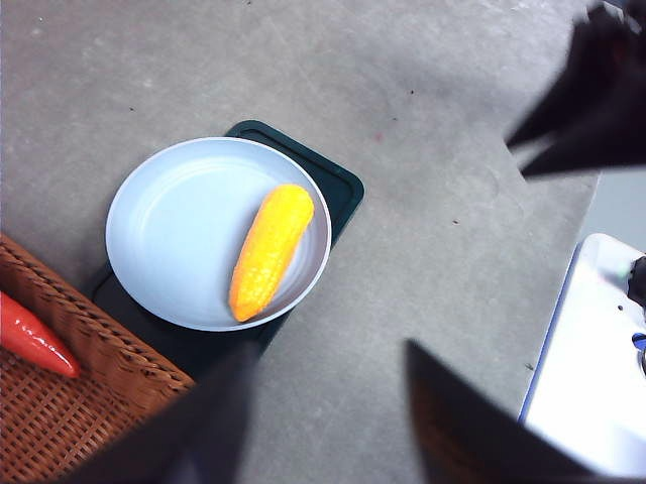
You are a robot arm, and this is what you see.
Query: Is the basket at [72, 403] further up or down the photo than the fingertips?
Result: Down.
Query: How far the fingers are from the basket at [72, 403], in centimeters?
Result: 32.9 cm.
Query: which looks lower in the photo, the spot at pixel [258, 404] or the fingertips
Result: The spot at pixel [258, 404].
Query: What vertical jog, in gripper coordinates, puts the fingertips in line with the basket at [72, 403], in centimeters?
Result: Down 17.5 cm.
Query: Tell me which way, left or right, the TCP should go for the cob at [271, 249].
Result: Left.
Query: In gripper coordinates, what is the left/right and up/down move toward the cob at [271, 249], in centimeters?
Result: Left 5.6 cm, down 8.4 cm.
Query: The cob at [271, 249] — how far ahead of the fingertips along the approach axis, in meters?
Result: 0.290 m.
